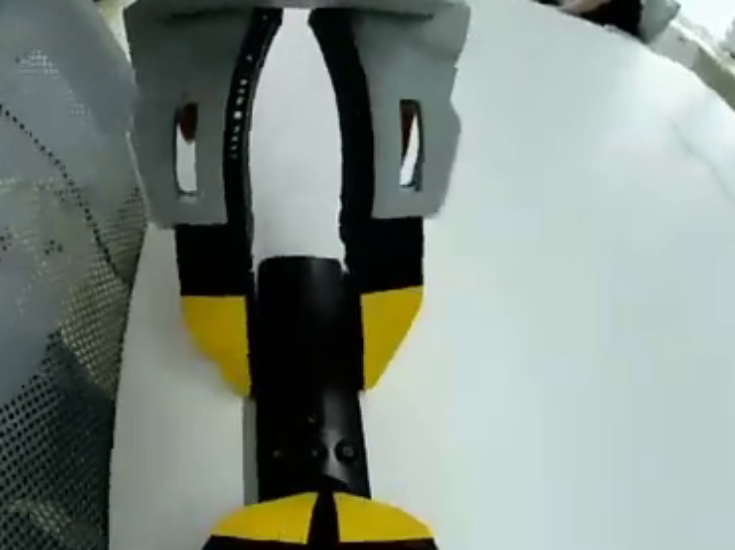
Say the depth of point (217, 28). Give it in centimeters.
Approx. 8.6 centimeters.
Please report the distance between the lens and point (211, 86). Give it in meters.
Approx. 0.093 meters.
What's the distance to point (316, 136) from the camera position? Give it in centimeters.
Approx. 25.7 centimeters.
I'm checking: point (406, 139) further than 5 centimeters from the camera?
Yes.
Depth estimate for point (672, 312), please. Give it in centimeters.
Approx. 21.6 centimeters.
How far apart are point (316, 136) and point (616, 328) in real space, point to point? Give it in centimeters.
Approx. 21.3 centimeters.
